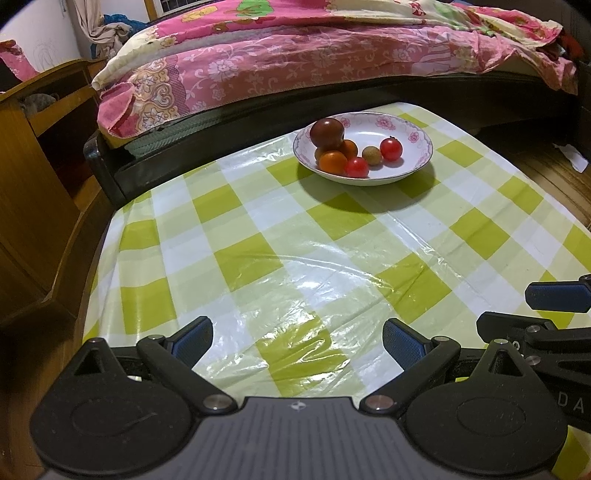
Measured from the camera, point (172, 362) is 7.5 cm away.
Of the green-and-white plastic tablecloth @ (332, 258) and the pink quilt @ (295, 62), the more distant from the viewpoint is the pink quilt.
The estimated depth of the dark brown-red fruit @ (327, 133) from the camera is 29.6 cm.
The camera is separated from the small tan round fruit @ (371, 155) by 31.4 cm.
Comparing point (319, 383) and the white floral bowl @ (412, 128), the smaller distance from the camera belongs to point (319, 383).
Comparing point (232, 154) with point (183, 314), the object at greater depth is point (232, 154).
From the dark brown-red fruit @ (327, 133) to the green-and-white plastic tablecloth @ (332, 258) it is 15.1 cm.
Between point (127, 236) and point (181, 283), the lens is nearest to point (181, 283).
